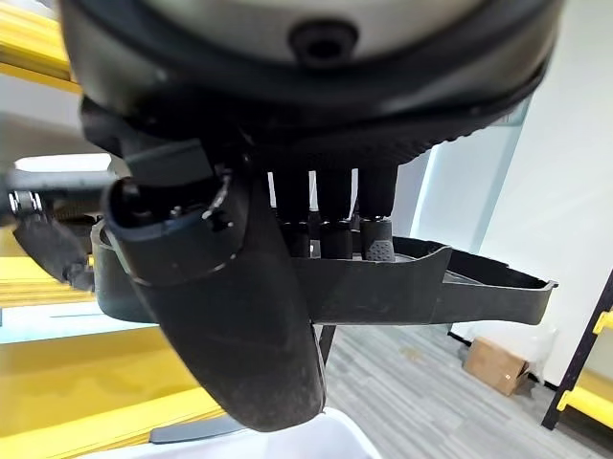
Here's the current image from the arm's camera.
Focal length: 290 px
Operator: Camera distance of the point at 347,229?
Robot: 5.4 inches
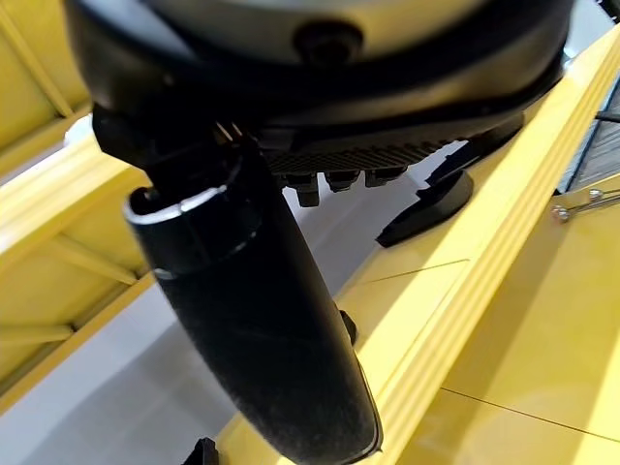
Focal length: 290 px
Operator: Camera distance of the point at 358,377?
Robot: 3.3 inches
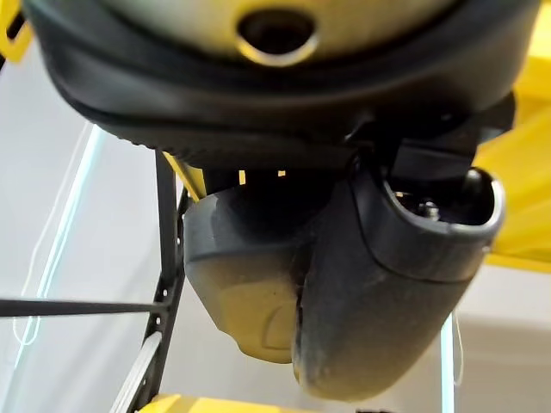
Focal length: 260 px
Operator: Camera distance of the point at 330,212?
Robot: 3.2 inches
